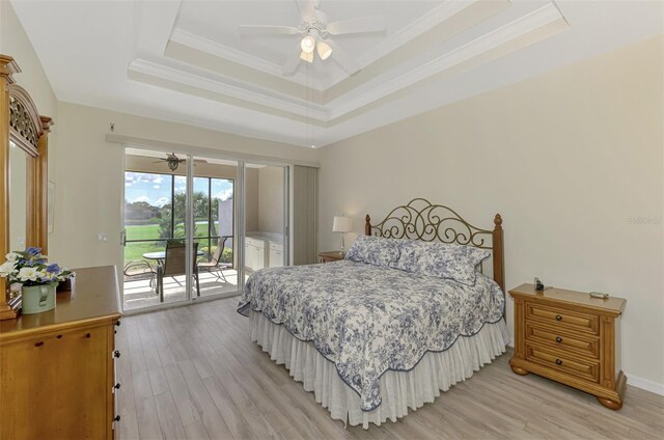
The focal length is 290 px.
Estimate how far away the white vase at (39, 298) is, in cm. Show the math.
Endpoints: (21, 298), (56, 298)
Physical size ≈ 16.1 cm
Size in pixels = 56 − 21 = 35 px
Distance from the camera = focal length × physical size / size in pixels = 290 × 16.1 / 35 = 133.4 cm
